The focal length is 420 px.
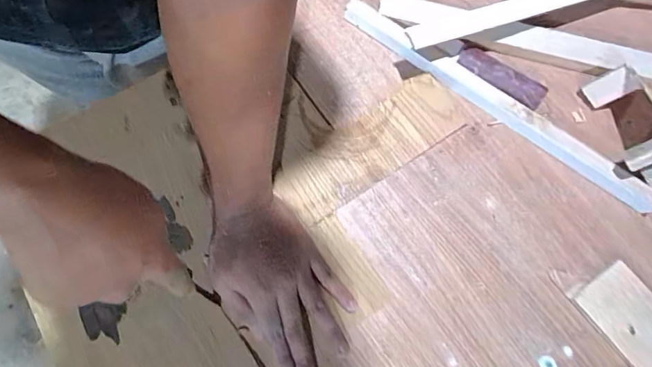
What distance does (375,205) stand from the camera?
17.90 inches

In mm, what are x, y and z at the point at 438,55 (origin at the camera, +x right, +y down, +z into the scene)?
(126, -147, 496)

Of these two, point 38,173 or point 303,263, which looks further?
point 303,263

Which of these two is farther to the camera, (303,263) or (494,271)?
(494,271)

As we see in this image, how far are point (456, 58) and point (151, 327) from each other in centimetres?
42.3

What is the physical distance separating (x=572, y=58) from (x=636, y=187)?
15.4 cm

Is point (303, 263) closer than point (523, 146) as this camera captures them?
Yes

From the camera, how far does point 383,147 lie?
0.466m

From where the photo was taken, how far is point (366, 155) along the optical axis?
1.514 feet

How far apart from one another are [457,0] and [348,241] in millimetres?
326

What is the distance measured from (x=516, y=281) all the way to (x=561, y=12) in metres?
0.372

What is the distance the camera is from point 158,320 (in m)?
0.385

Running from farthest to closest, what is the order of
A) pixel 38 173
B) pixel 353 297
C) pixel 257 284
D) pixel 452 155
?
pixel 452 155 → pixel 353 297 → pixel 257 284 → pixel 38 173

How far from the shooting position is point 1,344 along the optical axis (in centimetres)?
100.5

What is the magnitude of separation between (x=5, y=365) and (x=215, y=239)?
3.315ft

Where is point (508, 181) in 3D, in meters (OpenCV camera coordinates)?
(0.190, -0.004, 0.480)

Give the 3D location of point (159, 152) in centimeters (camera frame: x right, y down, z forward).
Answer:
(-18.1, -3.3, 43.8)

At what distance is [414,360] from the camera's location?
1.381 ft

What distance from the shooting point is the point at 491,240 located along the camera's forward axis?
461mm

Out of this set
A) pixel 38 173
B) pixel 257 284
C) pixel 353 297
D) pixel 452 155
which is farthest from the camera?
pixel 452 155

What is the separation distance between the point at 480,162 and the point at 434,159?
5.1 cm

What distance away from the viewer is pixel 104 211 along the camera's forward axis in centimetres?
22.2

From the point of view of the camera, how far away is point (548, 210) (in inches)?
18.74
